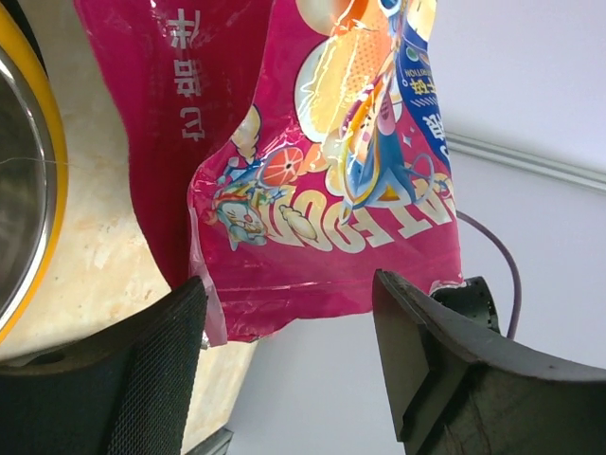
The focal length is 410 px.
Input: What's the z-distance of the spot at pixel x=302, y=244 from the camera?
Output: That's 17.3 cm.
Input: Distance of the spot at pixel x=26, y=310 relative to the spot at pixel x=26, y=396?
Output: Just about 21.3 cm.
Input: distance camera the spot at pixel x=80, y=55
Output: Somewhere near 20.1 cm.
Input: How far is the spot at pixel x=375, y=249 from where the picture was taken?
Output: The spot at pixel x=375, y=249 sits about 19.3 cm away.
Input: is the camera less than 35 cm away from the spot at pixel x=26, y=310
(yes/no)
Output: yes
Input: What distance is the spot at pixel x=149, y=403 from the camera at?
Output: Its depth is about 8.7 cm.
